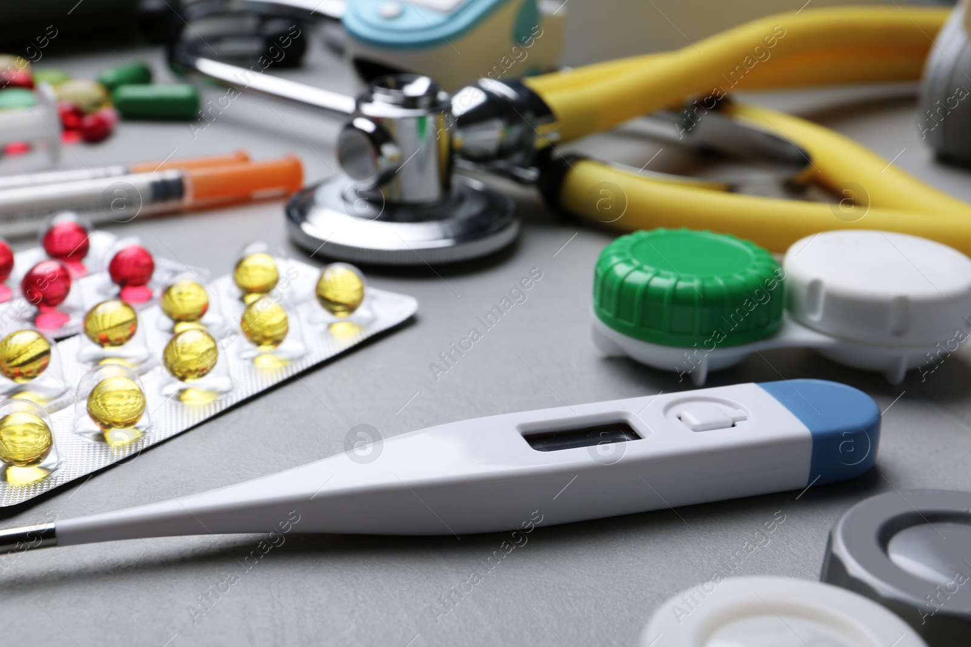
Prompt: In the real world, how long is the green capsule at pixel (156, 101)?
Response: 0.020 meters

Prompt: the stethoscope chest piece at pixel (401, 187) how wide
[a] 0.080 meters [b] 0.040 meters
Response: [b]

Prompt: gripper aperture needed for the blue thermometer end cap at pixel (832, 426)?
Response: 0.016 meters

Prompt: What depth does the camera see the green plastic cap at pixel (689, 289) at?
[a] 0.207 meters [b] 0.116 meters
Response: [a]

Prompt: How wide does the green capsule at pixel (156, 101) measure?
Response: 0.008 meters

Prompt: How far from the camera would you say the blue thermometer end cap at pixel (832, 426) is?
[a] 0.190 meters [b] 0.098 meters
Response: [a]

Prompt: From the camera's point of view, is the stethoscope chest piece at pixel (401, 187) or the green capsule at pixel (156, 101) farther away?
[a] the green capsule [b] the stethoscope chest piece
Response: [a]

